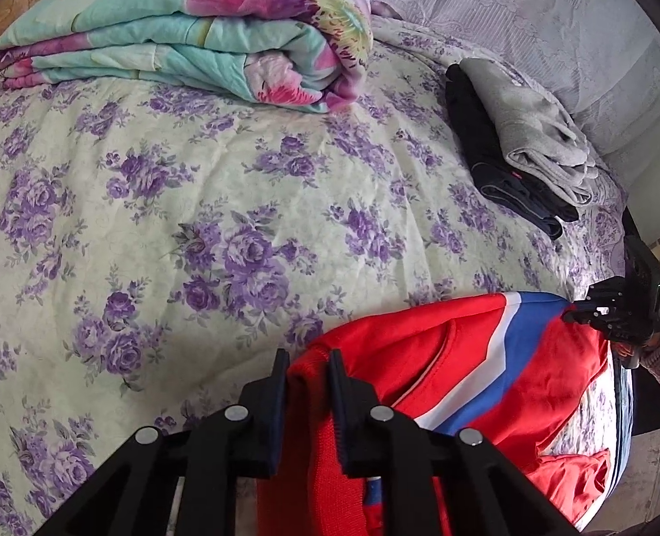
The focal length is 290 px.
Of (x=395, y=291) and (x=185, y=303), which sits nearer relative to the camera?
(x=185, y=303)

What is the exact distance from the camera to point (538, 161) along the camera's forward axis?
278 millimetres

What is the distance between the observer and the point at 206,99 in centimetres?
19.4

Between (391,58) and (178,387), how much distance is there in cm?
50.6

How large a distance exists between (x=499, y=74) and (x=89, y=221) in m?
0.505

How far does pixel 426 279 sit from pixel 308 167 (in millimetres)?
120

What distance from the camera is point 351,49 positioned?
178mm

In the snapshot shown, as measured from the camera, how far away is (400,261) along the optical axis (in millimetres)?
204

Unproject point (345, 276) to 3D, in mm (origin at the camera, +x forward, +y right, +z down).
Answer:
(173, 9, 5)

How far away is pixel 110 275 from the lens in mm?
120

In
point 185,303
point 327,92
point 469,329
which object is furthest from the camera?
point 327,92

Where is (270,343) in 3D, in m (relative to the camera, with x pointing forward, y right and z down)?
(0.141, -0.030, 0.038)

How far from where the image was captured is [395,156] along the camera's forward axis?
10.10 inches

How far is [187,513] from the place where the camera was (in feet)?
0.125

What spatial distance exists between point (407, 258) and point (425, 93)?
326 millimetres

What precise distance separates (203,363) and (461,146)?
39.1 centimetres

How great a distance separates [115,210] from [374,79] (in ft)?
1.144

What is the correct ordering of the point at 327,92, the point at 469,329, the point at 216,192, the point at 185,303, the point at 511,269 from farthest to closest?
1. the point at 511,269
2. the point at 327,92
3. the point at 469,329
4. the point at 216,192
5. the point at 185,303

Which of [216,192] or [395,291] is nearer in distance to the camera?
[216,192]

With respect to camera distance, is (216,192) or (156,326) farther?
(216,192)

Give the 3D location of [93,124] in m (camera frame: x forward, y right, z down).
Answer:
(0.143, -0.172, -0.113)

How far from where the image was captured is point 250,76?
0.608 feet

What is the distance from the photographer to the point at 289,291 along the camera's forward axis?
0.510ft
